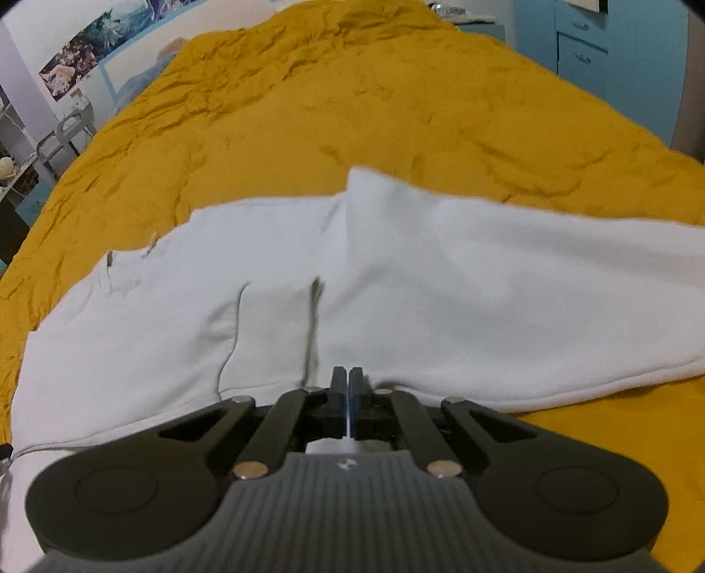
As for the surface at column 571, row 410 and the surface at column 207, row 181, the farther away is the surface at column 207, row 181.
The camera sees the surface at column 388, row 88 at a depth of 17.1 in.
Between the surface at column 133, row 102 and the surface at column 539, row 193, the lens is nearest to the surface at column 539, row 193.
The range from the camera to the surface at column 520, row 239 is 7.4 in.
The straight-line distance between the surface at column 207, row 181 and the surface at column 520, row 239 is 15.6 in.
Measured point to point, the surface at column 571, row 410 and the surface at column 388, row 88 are 19.3 in apart.
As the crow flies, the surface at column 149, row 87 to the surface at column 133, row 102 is 3.3 in.
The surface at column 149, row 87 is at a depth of 36.4 in.
